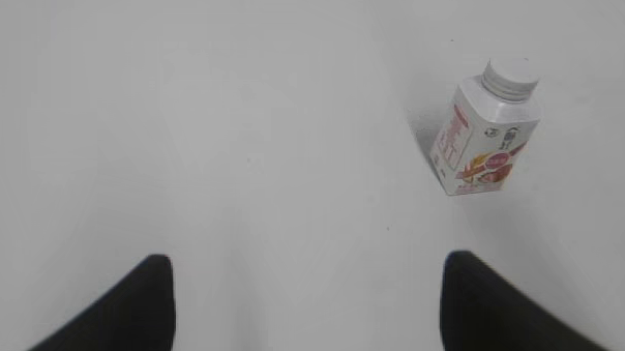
(1) In the image, is the bottle near 485,141 down or up with respect to the cap near 511,78?
Solution: down
(2) Should the robot shift its gripper right or left to make more space between the gripper and the bottle near 485,141?
Solution: left
(3) Would the cap near 511,78 need to travel left to come in line with the gripper, which stays still? Yes or no?
Solution: yes
